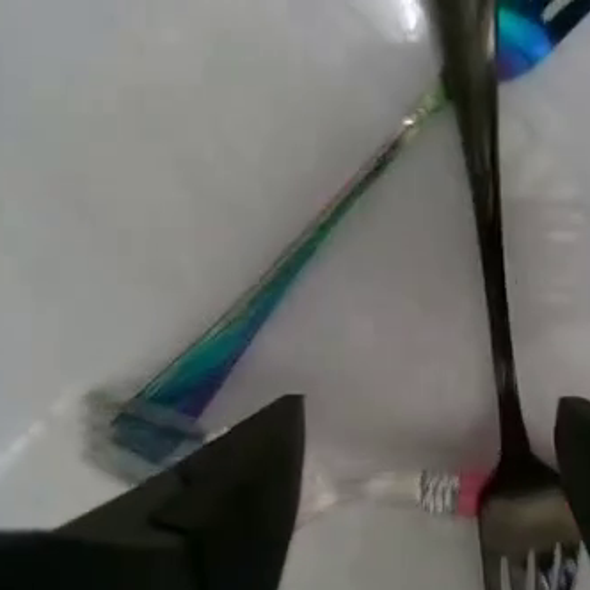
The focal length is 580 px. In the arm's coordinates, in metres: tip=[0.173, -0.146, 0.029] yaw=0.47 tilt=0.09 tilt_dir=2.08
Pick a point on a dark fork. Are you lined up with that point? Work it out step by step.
Dark fork: pixel (494, 304)
Spot straight below the gripper: (422, 358)
Offset right in the picture ≈ 0.017 m
Offset up in the picture ≈ 0.015 m
Picture right, in the arm's axes = (cos(yaw), sin(yaw)) = (cos(0.47), sin(0.47)) = (0.892, 0.453)
Picture up, in the arm's axes = (-sin(yaw), cos(yaw)) = (-0.453, 0.892)
Move = offset right * picture right + offset up * picture up = 0.017 * (0.892, 0.453) + 0.015 * (-0.453, 0.892) = (0.008, 0.021) m
Target = tip + move = (0.173, -0.146) + (0.008, 0.021) = (0.181, -0.125) m
Distance to move = sqrt(0.008^2 + 0.021^2) = 0.022 m
Lined up (within 0.02 m)? 0.022 >= 0.02, so no
